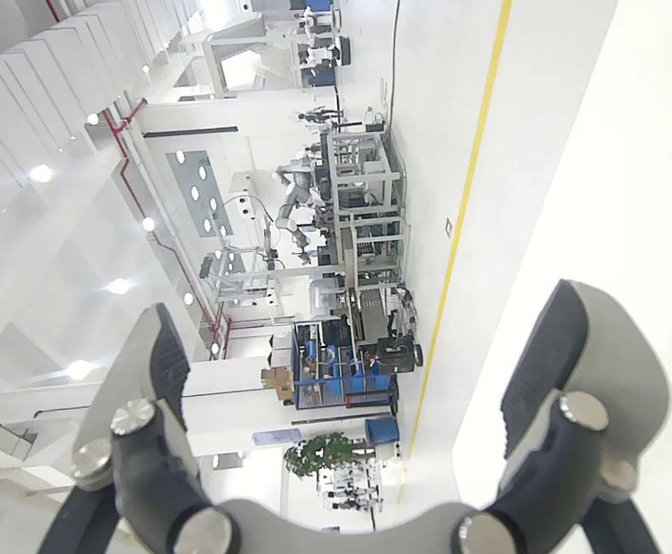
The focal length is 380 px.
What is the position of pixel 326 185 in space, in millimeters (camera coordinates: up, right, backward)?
(1019, -95, -4205)

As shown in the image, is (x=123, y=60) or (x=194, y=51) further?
(x=194, y=51)

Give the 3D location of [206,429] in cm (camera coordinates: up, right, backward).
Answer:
(-223.3, -186.6, -546.5)

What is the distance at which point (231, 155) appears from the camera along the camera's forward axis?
650.6cm

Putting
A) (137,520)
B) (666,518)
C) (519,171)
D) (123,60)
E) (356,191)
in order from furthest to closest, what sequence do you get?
(123,60) → (356,191) → (519,171) → (666,518) → (137,520)

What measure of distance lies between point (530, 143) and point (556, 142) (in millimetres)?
203

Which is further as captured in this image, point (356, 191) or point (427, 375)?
point (356, 191)

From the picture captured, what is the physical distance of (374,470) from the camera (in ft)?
19.813

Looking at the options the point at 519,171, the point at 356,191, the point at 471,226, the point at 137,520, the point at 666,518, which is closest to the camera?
the point at 137,520

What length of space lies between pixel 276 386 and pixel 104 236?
331.3cm

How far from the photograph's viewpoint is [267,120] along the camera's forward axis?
6.272m

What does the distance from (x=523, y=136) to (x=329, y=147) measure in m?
2.814

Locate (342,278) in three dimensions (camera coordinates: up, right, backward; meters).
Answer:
(-0.025, 0.095, -4.738)

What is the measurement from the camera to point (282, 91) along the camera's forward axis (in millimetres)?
6116

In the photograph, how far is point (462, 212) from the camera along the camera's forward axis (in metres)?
2.533

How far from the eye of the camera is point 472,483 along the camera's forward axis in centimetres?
69.6

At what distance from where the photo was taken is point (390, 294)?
4603 mm

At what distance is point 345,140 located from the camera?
4.581 metres

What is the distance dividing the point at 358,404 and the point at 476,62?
472.8 cm

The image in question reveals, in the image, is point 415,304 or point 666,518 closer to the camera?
point 666,518

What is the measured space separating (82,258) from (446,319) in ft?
16.023

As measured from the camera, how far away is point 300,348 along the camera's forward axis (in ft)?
18.452

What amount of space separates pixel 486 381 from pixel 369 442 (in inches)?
220.72
